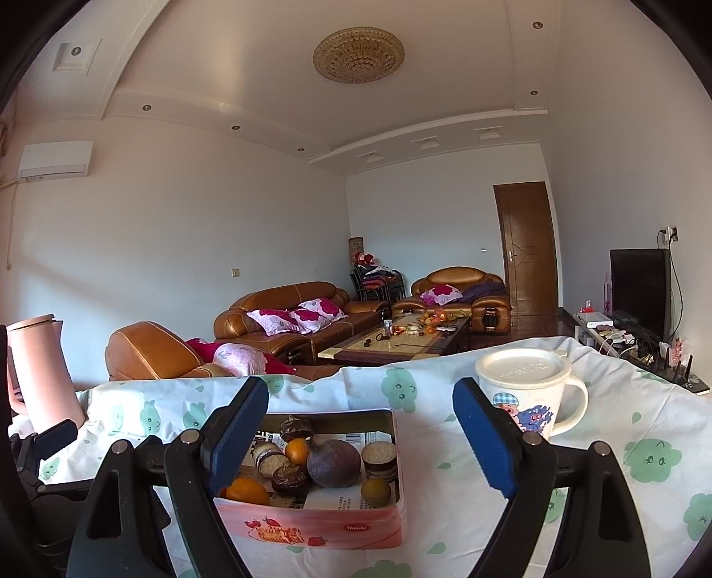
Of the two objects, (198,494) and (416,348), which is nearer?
(198,494)

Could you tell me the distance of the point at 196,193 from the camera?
2346mm

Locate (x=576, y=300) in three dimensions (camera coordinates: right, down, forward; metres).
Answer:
(2.945, -0.080, 2.854)

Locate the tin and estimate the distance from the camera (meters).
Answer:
[312, 525], 0.141 meters

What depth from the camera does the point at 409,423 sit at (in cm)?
30.2

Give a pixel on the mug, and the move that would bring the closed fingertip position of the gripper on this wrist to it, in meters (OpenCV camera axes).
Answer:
(530, 391), offset (0.139, 0.034, 0.055)

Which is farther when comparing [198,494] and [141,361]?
[141,361]

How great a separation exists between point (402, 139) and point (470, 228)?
68.42 inches

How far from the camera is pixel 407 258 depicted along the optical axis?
4.498 meters

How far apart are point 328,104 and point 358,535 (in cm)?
340.3

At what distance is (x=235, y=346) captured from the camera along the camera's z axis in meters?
1.422

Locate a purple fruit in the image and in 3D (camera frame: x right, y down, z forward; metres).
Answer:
(334,463), at (-0.021, 0.134, 0.206)

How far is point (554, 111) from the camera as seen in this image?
208.5 cm

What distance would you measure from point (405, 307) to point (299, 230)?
6.101ft

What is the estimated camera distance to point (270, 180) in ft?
10.792

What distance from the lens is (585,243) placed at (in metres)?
2.336

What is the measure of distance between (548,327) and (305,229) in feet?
12.448

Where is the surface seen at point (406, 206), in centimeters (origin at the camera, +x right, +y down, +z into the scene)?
(79.8, -169.8, 439.6)

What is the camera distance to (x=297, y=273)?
3.686 metres

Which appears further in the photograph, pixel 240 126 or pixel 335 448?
pixel 240 126
